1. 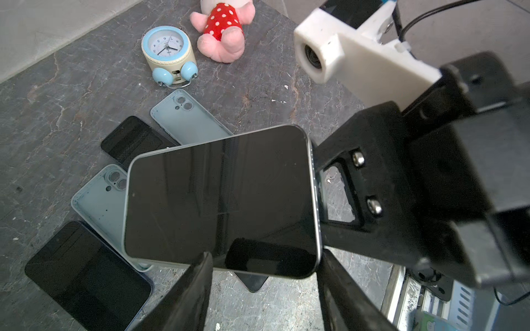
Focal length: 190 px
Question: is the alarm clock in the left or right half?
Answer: left

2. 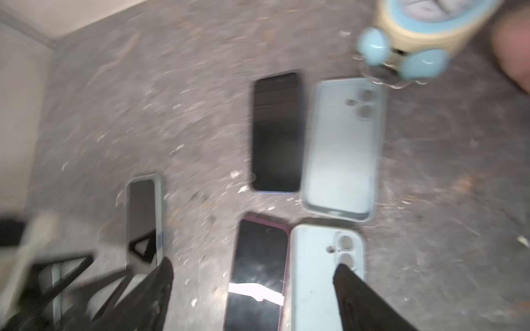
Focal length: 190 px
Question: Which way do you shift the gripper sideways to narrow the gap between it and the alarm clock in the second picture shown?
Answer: right

